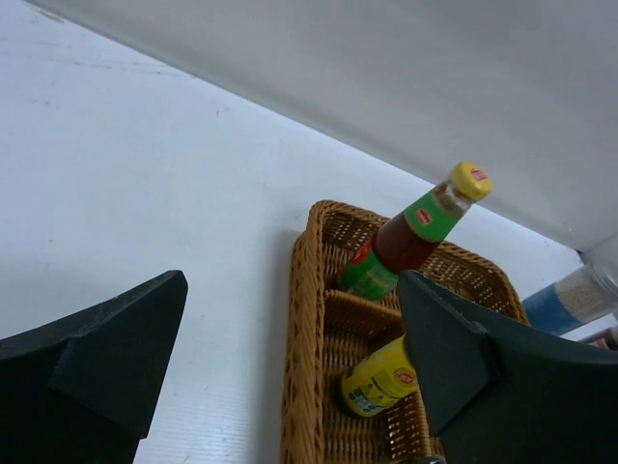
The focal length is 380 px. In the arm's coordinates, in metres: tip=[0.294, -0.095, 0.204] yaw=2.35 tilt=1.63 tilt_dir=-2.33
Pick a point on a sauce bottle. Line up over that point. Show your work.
Sauce bottle: pixel (404, 242)
Spot straight below the gripper: (174, 421)
Offset right in the picture ≈ 0.138 m
Offset up in the picture ≈ 0.131 m
Picture right, in the arm's axes = (cos(yaw), sin(yaw)) = (cos(2.35), sin(2.35)) = (-0.703, 0.711)
Picture up, in the arm's axes = (-sin(yaw), cos(yaw)) = (-0.711, -0.703)
Move = offset right × picture right + offset up × picture up = 0.138 × (-0.703, 0.711) + 0.131 × (-0.711, -0.703) = (-0.190, 0.006) m
New position = tip + move = (0.294, -0.095) + (-0.190, 0.006) = (0.104, -0.089) m
Distance to move = √((-0.190)² + 0.006²) = 0.190 m
Lined up already (within 0.02 m)? 0.190 ≥ 0.02, so no
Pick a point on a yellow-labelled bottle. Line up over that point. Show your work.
Yellow-labelled bottle: pixel (382, 379)
Spot straight below the gripper: (174, 421)
Offset right in the picture ≈ 0.132 m
Offset up in the picture ≈ 0.027 m
Picture right, in the arm's axes = (cos(yaw), sin(yaw)) = (cos(2.35), sin(2.35)) = (-0.703, 0.711)
Picture up, in the arm's axes = (-sin(yaw), cos(yaw)) = (-0.711, -0.703)
Move = offset right × picture right + offset up × picture up = 0.132 × (-0.703, 0.711) + 0.027 × (-0.711, -0.703) = (-0.112, 0.075) m
New position = tip + move = (0.294, -0.095) + (-0.112, 0.075) = (0.182, -0.020) m
Distance to move = √((-0.112)² + 0.075²) = 0.135 m
Lined up already (within 0.02 m)? 0.135 ≥ 0.02, so no
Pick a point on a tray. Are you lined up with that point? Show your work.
Tray: pixel (335, 328)
Spot straight below the gripper: (174, 421)
Offset right in the picture ≈ 0.134 m
Offset up in the picture ≈ 0.103 m
Picture right, in the arm's axes = (cos(yaw), sin(yaw)) = (cos(2.35), sin(2.35)) = (-0.703, 0.711)
Picture up, in the arm's axes = (-sin(yaw), cos(yaw)) = (-0.711, -0.703)
Move = offset right × picture right + offset up × picture up = 0.134 × (-0.703, 0.711) + 0.103 × (-0.711, -0.703) = (-0.167, 0.023) m
New position = tip + move = (0.294, -0.095) + (-0.167, 0.023) = (0.127, -0.072) m
Distance to move = √((-0.167)² + 0.023²) = 0.169 m
Lined up (within 0.02 m)? 0.169 ≥ 0.02, so no
